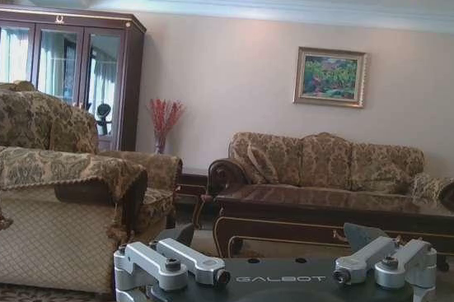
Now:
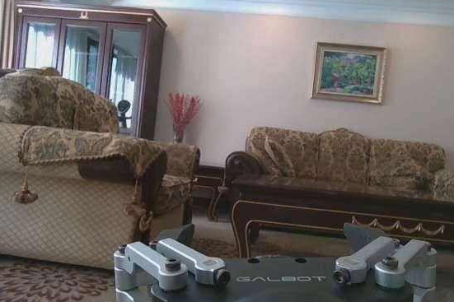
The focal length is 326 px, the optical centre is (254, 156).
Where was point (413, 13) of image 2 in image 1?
[392, 18]
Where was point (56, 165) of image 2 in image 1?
[31, 190]
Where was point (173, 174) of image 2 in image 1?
[155, 187]
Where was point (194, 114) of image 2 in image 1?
[176, 120]
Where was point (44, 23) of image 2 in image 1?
[17, 27]
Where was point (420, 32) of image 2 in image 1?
[399, 37]
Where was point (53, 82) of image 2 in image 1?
[27, 98]
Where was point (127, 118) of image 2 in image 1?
[107, 123]
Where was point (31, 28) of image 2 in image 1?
[3, 32]
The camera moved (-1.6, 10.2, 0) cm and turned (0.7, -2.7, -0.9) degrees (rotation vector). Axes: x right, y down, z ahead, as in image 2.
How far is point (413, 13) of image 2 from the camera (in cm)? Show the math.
In image 1: (392, 18)
Lens distortion: small
Corrected for the turn = (392, 18) rotated by (-0.7, 2.7, 0.9) degrees = (412, 22)
Shift in y = 22 - 13 = 9 px, too small to triangulate
Estimated depth ≈ 368.3 cm
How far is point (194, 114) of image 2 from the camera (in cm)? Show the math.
In image 1: (176, 120)
Lens distortion: small
Corrected for the turn = (176, 120) rotated by (-0.7, 2.7, 0.9) degrees = (193, 123)
Shift in y = 123 - 114 = 9 px, too small to triangulate
Estimated depth ≈ 378.7 cm
